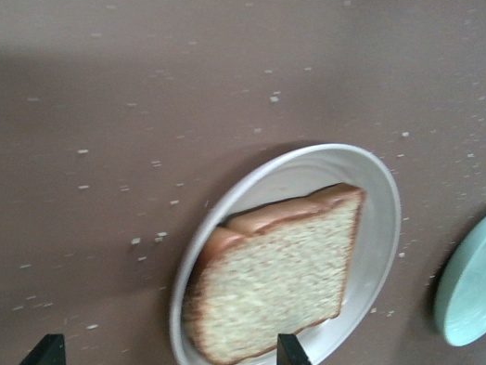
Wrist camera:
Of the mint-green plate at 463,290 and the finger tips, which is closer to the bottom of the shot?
the finger tips

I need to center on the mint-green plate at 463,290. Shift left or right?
right

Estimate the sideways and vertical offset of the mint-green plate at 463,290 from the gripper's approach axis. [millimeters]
right 345 mm, down 68 mm

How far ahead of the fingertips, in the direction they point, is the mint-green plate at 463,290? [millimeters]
277 mm

